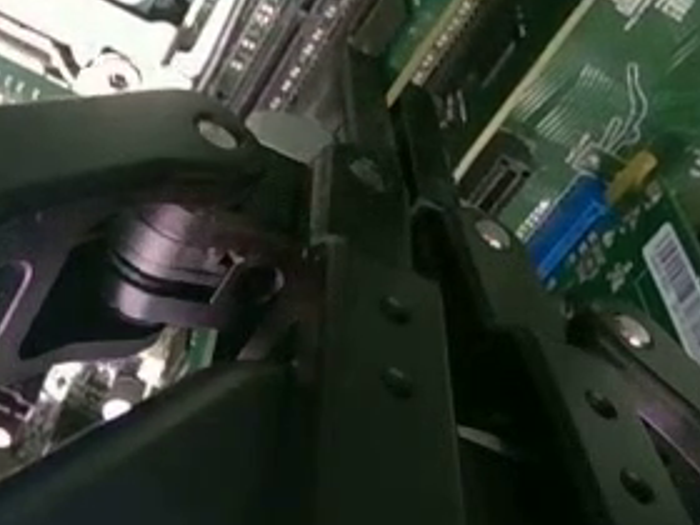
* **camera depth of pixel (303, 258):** 111 mm.
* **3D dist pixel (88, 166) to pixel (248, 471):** 37 mm.
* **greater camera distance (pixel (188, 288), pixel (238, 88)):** Pixel (238, 88).
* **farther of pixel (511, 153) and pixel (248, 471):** Pixel (511, 153).
